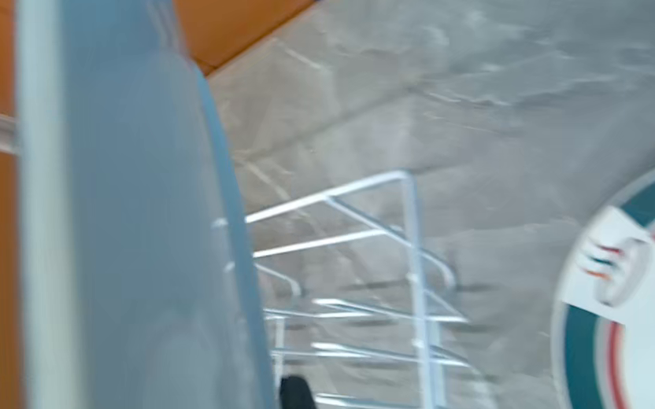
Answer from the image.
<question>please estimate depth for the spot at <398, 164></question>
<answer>The estimated depth of the spot at <398, 164> from the camera is 42.7 cm.</answer>
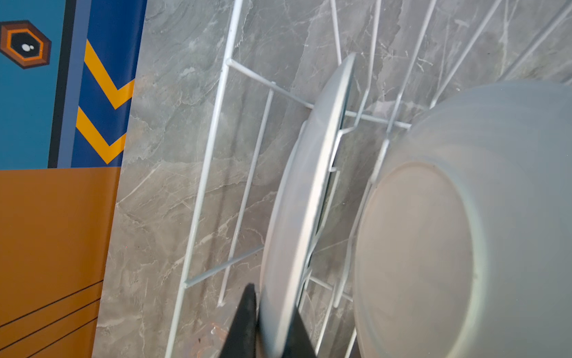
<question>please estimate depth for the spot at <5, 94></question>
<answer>The estimated depth of the spot at <5, 94> from the camera is 22.2 cm.</answer>
